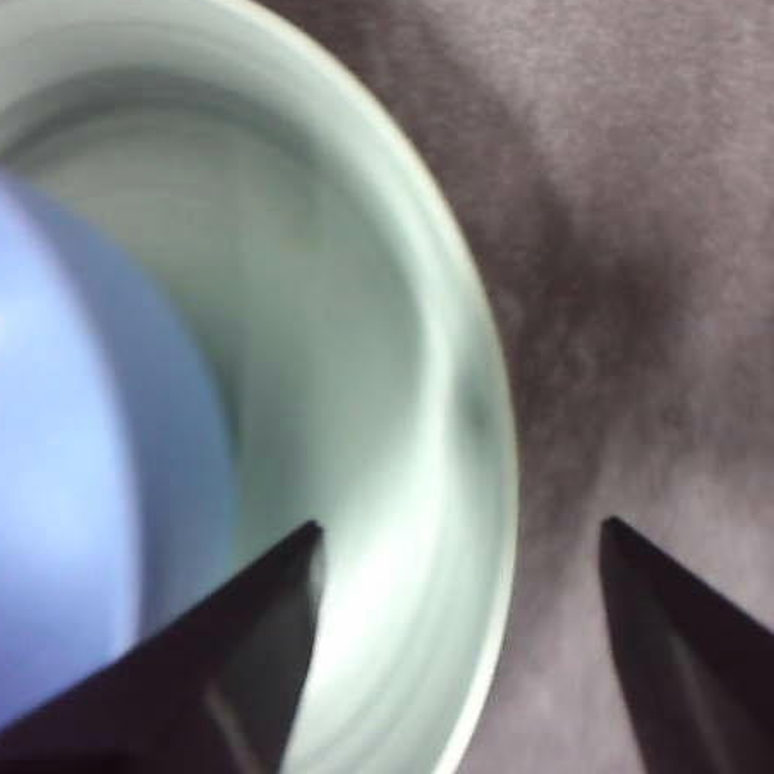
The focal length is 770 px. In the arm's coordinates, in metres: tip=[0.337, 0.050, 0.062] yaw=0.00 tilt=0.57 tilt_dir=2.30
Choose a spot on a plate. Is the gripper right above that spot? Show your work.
Plate: pixel (145, 95)
Spot straight below the gripper: (491, 532)
Error right in the image ≈ -0.091 m
Error up in the image ≈ 0.094 m
Image right, in the arm's axes = (cos(yaw), sin(yaw)) = (cos(0.00), sin(0.00)) = (1.000, 0.000)
Image up, in the arm's axes = (-sin(yaw), cos(yaw)) = (0.000, 1.000)
Move = error right × image right + error up × image up = -0.091 × (1.000, 0.000) + 0.094 × (0.000, 1.000) = (-0.091, 0.094) m
Target = tip + move = (0.337, 0.050) + (-0.091, 0.094) = (0.246, 0.144) m
Distance to move = √((-0.091)² + 0.094²) = 0.131 m
Lined up (within 0.02 m)? 0.131 ≥ 0.02, so no
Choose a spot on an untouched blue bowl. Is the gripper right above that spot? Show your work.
Untouched blue bowl: pixel (64, 520)
Spot straight below the gripper: (491, 532)
Error right in the image ≈ -0.108 m
Error up in the image ≈ -0.007 m
Image right, in the arm's axes = (cos(yaw), sin(yaw)) = (cos(0.00), sin(0.00)) = (1.000, 0.000)
Image up, in the arm's axes = (-sin(yaw), cos(yaw)) = (0.000, 1.000)
Move = error right × image right + error up × image up = -0.108 × (1.000, 0.000) + (-0.007) × (0.000, 1.000) = (-0.108, -0.007) m
Target = tip + move = (0.337, 0.050) + (-0.108, -0.007) = (0.229, 0.043) m
Distance to move = √((-0.108)² + (-0.007)²) = 0.108 m
Lined up (within 0.02 m)? 0.108 ≥ 0.02, so no
